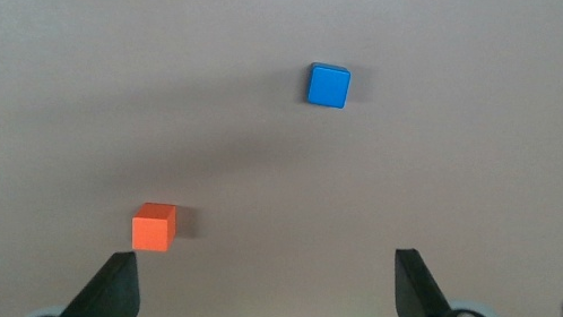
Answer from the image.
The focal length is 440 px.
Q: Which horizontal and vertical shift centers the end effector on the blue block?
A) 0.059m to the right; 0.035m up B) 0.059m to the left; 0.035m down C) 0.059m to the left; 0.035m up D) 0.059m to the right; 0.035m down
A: A) 0.059m to the right; 0.035m up
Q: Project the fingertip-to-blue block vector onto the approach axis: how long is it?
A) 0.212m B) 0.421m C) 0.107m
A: B) 0.421m
